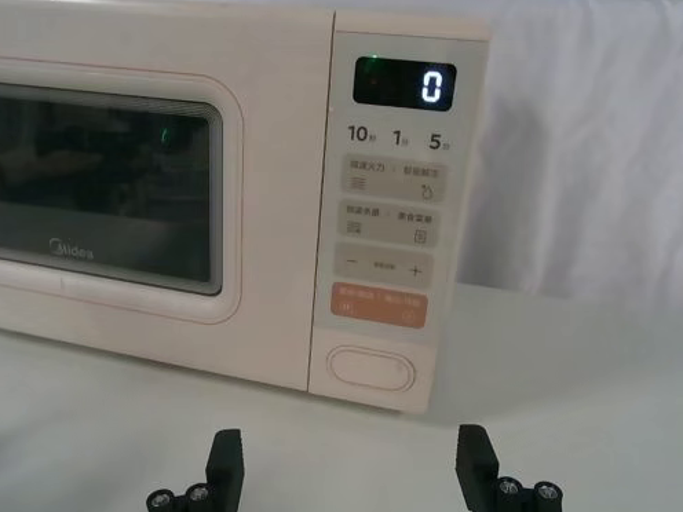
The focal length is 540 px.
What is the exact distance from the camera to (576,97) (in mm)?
599

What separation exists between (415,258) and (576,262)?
416 mm

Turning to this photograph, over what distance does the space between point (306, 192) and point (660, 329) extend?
1.368 ft

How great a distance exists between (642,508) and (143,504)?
287mm

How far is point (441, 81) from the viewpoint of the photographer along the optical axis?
0.28 metres

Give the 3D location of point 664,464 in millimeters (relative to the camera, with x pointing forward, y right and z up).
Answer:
(359, 212, -137)

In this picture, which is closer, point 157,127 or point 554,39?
point 157,127

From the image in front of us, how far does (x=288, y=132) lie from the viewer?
1.015 ft

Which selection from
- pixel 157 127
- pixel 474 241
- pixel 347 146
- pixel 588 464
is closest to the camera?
pixel 347 146

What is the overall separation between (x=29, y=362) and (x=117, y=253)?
11.2 centimetres

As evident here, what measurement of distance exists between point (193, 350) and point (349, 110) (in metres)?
0.20

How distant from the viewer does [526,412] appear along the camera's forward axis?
397 mm

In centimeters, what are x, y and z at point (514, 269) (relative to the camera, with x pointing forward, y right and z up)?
(67.9, 21.4, -1.6)

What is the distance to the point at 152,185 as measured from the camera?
34.4 cm

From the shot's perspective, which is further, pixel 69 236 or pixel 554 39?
pixel 554 39

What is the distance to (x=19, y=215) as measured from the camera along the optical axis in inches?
14.59

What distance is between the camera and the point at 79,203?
14.13 inches

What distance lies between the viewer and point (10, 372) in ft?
1.24

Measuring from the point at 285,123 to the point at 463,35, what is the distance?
10.5 centimetres

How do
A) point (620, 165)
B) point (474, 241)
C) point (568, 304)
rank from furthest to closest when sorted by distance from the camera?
point (474, 241), point (620, 165), point (568, 304)

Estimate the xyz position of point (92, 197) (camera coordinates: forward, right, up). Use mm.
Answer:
(356, -166, 39)

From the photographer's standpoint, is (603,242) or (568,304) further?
(603,242)

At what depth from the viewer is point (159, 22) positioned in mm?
300
